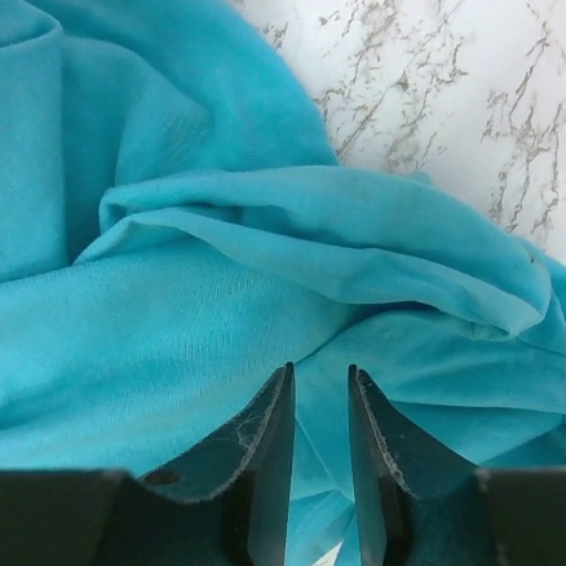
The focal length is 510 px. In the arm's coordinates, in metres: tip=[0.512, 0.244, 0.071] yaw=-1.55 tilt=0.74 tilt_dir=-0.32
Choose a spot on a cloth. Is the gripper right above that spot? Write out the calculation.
Cloth: at (145, 233)
Spot straight below the gripper: (298, 360)
Gap right in the picture ≈ -0.046 m
Gap up in the picture ≈ 0.044 m
Picture right, in the arm's axes = (cos(yaw), sin(yaw)) = (cos(-1.55), sin(-1.55)) = (0.021, -1.000)
Picture up, in the arm's axes = (-sin(yaw), cos(yaw)) = (1.000, 0.021)
Move = gap right × picture right + gap up × picture up = -0.046 × (0.021, -1.000) + 0.044 × (1.000, 0.021) = (0.043, 0.047) m
Target = tip + move = (0.512, 0.244) + (0.043, 0.047) = (0.555, 0.291) m
Length of the move = √(0.043² + 0.047²) = 0.064 m
Lined up (within 0.02 m)? 0.064 ≥ 0.02, so no
